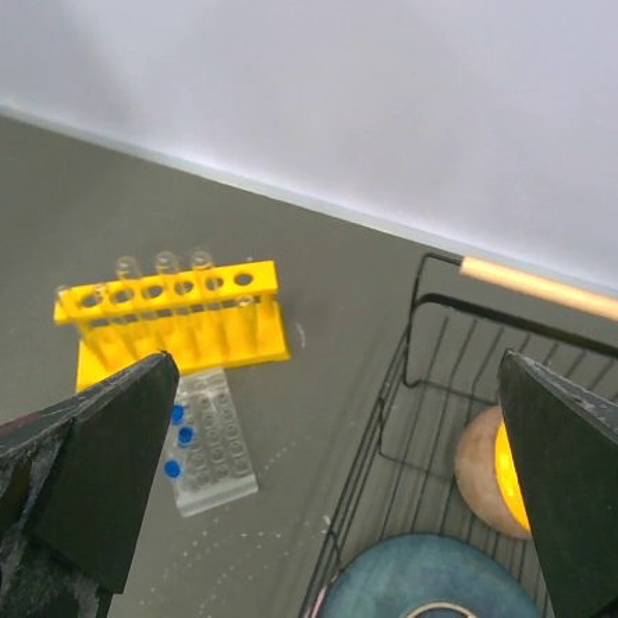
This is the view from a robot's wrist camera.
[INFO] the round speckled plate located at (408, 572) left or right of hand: Right.
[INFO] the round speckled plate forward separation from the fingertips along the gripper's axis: 0.029 m.
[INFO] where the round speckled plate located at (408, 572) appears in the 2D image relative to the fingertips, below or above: Below.
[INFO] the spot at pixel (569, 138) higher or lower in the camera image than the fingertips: Higher.
